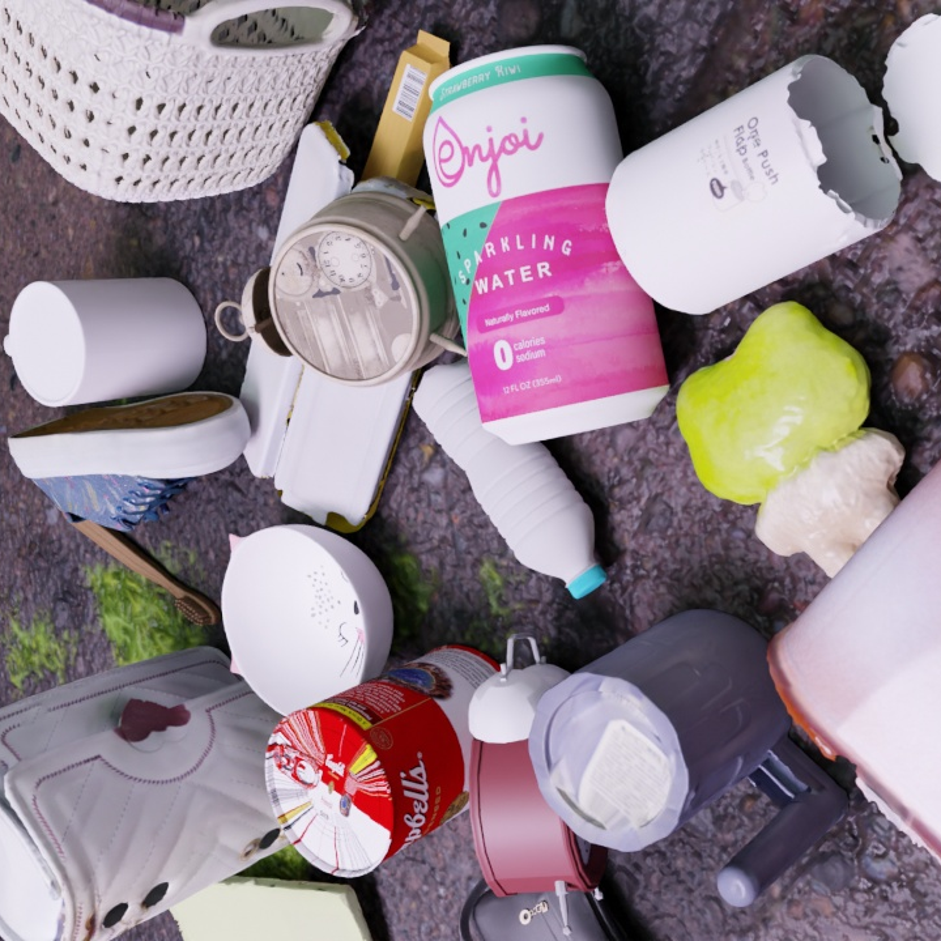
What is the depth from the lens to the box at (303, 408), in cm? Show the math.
Opposite edges: (337, 131), (256, 477)
True size parallel to the image plane ~ 19.6 cm
Size in pixels = sqrt((337 - 256)**2 + (477 - 131)**2) = 355 px
Focal length ~ 1200 px
Distance = focal length * true size / size in pixels = 1200 * 19.6 / 355 = 66.3 cm
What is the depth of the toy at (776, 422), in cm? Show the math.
Opposite edges: (698, 369), (872, 533)
True size parallel to the image plane ~ 10.3 cm
Size in pixels = sqrt((872 - 698)**2 + (533 - 369)**2) = 239 px
Distance = focal length * true size / size in pixels = 1200 * 10.3 / 239 = 51.7 cm
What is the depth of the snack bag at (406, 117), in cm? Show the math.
Opposite edges: (435, 36), (391, 178)
True size parallel to the image plane ~ 7.8 cm
Size in pixels = sqrt((435 - 391)**2 + (178 - 36)**2) = 149 px
Distance = focal length * true size / size in pixels = 1200 * 7.8 / 149 = 62.8 cm
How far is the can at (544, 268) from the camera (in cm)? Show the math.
Opposite edges: (503, 50), (581, 432)
True size parallel to the image plane ~ 17.9 cm
Size in pixels = sqrt((581 - 503)**2 + (432 - 50)**2) = 390 px
Distance = focal length * true size / size in pixels = 1200 * 17.9 / 390 = 55.1 cm
